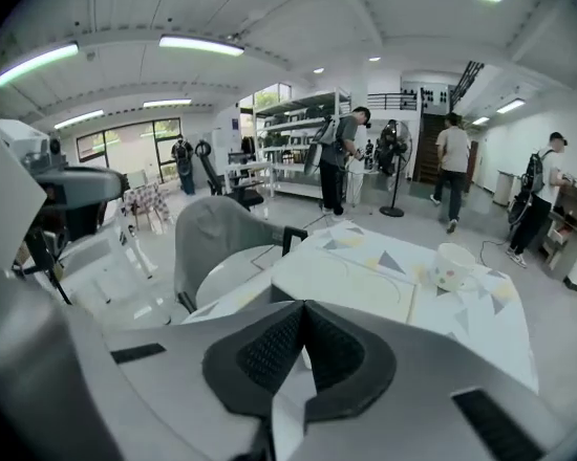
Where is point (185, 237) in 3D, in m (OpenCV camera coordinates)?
(-0.379, 0.027, 0.537)

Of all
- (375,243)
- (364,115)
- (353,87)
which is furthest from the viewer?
(353,87)

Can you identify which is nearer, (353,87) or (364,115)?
(364,115)

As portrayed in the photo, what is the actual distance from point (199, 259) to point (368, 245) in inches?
24.22

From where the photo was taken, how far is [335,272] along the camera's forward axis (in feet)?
0.962

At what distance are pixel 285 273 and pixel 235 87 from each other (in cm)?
528.3

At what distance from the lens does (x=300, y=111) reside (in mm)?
2426

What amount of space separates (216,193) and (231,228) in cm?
121.9

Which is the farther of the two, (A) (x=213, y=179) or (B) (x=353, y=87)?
(B) (x=353, y=87)

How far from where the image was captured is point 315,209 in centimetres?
260.9

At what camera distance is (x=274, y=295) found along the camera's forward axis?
303 millimetres

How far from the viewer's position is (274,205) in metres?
2.875

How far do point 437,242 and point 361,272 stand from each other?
2034mm

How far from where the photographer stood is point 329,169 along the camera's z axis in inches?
75.83

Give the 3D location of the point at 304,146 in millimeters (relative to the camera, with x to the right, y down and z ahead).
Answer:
(258, -1449, 2501)

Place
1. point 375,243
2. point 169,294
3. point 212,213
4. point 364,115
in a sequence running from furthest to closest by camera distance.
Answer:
1. point 364,115
2. point 169,294
3. point 212,213
4. point 375,243

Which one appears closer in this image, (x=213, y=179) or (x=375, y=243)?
(x=375, y=243)

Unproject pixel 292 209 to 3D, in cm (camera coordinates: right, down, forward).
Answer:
(6.0, -36.6, 268.1)

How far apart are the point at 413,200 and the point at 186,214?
304.3cm

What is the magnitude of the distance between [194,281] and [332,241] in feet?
1.645

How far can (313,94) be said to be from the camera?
201.8cm

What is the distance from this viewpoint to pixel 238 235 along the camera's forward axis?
0.718 metres

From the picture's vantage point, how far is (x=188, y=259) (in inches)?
20.48
